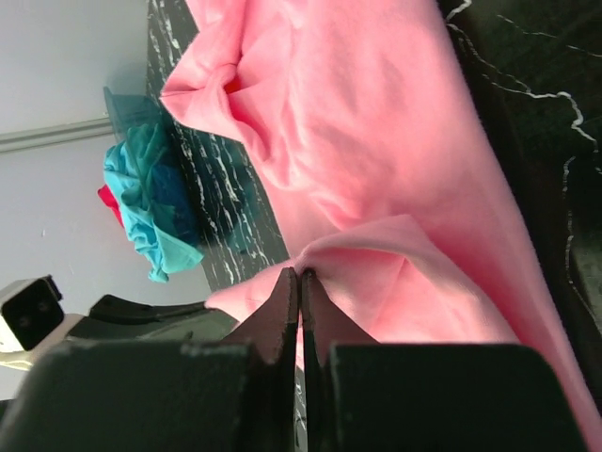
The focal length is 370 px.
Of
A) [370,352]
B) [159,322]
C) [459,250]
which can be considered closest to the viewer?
[370,352]

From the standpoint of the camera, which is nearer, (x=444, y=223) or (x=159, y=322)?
(x=444, y=223)

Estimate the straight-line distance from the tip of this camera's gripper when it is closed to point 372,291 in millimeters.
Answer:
30

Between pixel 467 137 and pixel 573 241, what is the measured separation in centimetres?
5.2

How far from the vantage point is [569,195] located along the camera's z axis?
0.401ft

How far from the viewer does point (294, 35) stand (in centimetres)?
18.6

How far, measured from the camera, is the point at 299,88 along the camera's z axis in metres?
0.182

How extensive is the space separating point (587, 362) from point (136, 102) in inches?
30.16

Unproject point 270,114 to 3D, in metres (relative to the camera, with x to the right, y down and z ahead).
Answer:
(-0.020, -0.067, 0.213)

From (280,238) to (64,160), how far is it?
0.673m

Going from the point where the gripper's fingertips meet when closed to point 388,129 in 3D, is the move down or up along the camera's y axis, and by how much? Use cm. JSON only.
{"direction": "up", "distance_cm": 6.5}

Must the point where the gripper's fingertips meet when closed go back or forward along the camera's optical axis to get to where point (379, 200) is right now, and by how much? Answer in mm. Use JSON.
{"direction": "forward", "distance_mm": 34}

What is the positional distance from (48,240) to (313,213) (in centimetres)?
72.0

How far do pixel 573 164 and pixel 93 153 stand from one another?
0.904 m

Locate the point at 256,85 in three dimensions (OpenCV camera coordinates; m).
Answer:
(-0.029, -0.086, 0.219)

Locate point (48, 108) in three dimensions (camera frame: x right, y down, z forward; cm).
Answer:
(-48.7, -23.0, 69.2)

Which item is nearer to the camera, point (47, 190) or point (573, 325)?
point (573, 325)

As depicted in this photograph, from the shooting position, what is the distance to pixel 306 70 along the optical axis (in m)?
0.177

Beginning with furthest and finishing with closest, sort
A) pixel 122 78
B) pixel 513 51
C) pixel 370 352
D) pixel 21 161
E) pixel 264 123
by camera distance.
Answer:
pixel 21 161 → pixel 122 78 → pixel 264 123 → pixel 513 51 → pixel 370 352

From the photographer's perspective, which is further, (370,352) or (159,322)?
(159,322)

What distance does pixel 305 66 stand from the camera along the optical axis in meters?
0.177

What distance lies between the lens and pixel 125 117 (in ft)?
2.261

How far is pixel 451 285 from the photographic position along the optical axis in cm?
14.2

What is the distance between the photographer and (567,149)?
0.389 feet

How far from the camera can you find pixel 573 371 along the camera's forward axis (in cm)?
13.2

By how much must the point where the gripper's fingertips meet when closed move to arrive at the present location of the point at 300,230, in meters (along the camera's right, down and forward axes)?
(-0.002, -0.019, 0.149)
